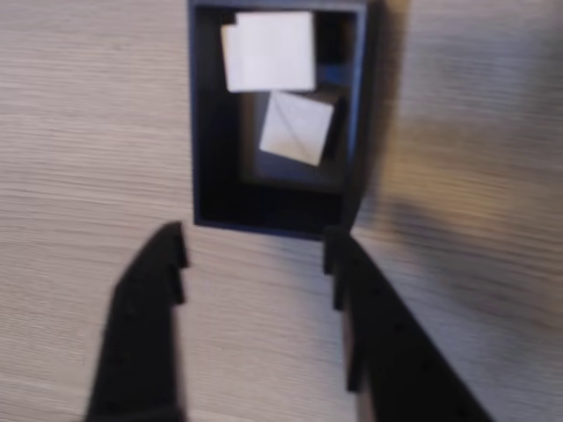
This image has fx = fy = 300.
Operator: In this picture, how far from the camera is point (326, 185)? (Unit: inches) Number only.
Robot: 7.6
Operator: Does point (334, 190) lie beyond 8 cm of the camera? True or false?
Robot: True.
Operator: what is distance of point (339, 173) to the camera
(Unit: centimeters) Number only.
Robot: 19.0
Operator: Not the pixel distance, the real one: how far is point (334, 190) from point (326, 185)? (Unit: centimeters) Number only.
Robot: 0.6
